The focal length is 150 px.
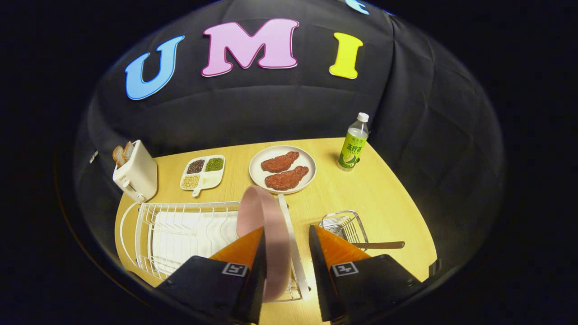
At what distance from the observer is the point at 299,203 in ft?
1.213

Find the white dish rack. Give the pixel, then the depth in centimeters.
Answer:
(180, 230), 25.8 centimeters

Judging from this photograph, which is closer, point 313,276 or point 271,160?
point 313,276

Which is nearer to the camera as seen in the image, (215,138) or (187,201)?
(187,201)

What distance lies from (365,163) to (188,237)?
0.615 m

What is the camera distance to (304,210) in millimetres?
355

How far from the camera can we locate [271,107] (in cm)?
53.2

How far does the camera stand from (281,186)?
39.4 centimetres

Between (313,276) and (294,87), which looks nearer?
(313,276)

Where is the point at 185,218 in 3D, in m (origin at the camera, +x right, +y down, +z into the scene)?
(-0.275, 0.147, 0.285)

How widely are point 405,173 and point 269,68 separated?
0.965 meters

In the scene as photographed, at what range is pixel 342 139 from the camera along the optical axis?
0.618 m

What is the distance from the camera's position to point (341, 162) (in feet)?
1.498

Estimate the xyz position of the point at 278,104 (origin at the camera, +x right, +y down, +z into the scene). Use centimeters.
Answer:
(-5.5, -28.9, 53.1)

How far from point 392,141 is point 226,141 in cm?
91.6

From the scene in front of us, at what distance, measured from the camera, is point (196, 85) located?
0.356m

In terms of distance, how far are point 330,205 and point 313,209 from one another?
50 millimetres

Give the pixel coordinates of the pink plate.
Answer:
[264,221]

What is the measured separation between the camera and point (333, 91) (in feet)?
1.808
